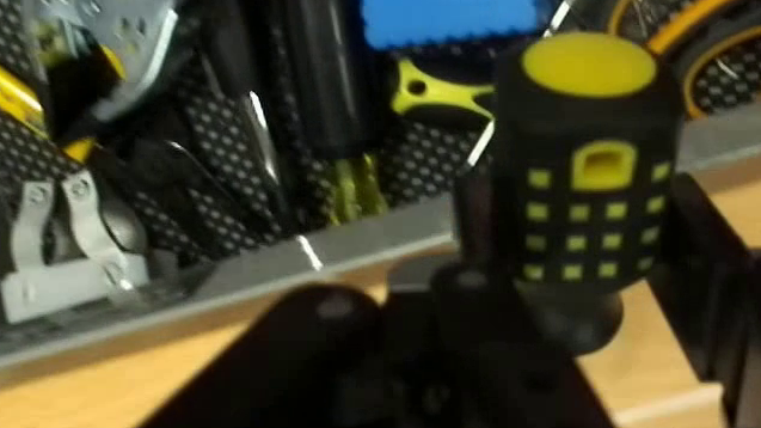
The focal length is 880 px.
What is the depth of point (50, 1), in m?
0.32
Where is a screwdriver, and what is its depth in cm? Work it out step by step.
Pixel: (584, 171)
Edge pixels: (580, 295), (593, 34)
Apparent span = √((593 − 580)² + (295 − 34)²) = 261 px
Actual span ≈ 4.6 cm
Distance from the camera = focal length × actual span ÷ apparent span = 880 × 4.6 ÷ 261 = 15.5 cm
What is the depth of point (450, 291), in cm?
12.3
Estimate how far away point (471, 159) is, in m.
0.34
